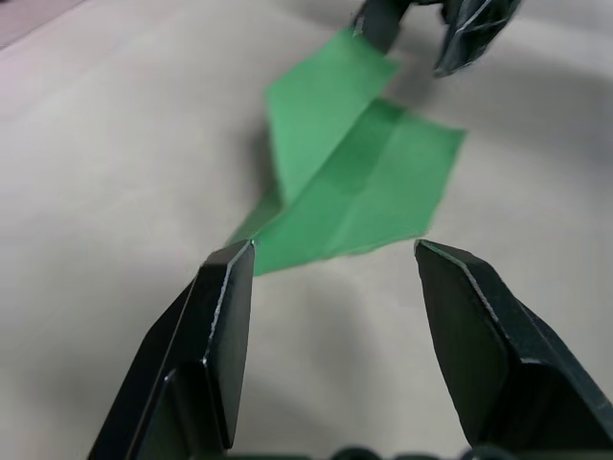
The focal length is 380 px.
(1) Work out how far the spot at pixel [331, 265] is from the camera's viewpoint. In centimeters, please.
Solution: 15.3 centimeters
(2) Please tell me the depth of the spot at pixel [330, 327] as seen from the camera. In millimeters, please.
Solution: 133 millimeters
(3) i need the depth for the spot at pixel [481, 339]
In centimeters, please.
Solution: 6.5 centimeters
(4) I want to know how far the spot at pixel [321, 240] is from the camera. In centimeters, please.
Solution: 16.0 centimeters
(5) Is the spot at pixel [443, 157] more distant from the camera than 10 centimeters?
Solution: Yes
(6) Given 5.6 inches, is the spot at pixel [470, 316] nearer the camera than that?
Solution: Yes
